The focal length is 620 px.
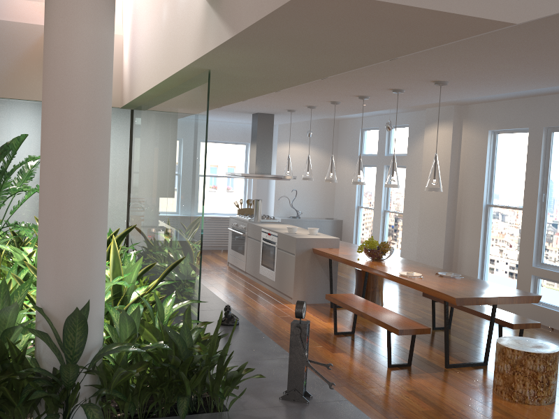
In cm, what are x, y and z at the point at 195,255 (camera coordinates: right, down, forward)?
(-56, 30, 411)

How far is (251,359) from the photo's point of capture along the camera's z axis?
4171 millimetres

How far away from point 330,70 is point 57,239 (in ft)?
6.02

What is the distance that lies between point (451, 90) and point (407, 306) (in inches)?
119

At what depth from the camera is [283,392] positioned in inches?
141

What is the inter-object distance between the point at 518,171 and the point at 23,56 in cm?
607

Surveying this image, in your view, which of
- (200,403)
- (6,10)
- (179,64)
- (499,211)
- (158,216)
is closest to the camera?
(200,403)

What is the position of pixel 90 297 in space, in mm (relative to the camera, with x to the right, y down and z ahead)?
(-922, 431, 3022)

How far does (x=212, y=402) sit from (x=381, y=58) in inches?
79.3

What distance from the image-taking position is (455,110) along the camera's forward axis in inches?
347

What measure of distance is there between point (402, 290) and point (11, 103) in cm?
574

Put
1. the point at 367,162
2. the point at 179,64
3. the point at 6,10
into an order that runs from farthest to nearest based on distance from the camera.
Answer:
the point at 367,162, the point at 6,10, the point at 179,64

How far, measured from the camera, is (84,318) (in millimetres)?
2826

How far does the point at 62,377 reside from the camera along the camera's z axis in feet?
9.40

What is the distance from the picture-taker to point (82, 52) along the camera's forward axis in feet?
9.52

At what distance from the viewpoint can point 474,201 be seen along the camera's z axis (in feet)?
28.0

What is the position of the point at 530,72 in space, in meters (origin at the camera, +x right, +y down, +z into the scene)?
(1.96, -1.08, 4.86)

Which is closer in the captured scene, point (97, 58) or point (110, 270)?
point (97, 58)

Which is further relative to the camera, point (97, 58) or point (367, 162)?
point (367, 162)

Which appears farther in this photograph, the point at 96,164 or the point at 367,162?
the point at 367,162

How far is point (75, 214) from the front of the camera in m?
2.95

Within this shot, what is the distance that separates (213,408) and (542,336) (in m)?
4.69

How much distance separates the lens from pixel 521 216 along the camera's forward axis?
25.6 ft
